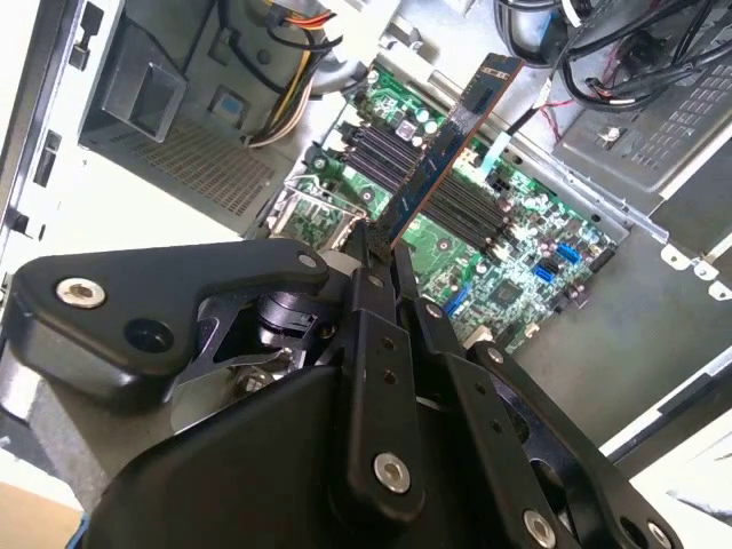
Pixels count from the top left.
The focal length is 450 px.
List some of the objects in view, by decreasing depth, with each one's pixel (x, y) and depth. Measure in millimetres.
- green motherboard: [499, 251], 351 mm
- multicolored wire bundle: [317, 22], 269 mm
- black cable bundle: [635, 93], 253 mm

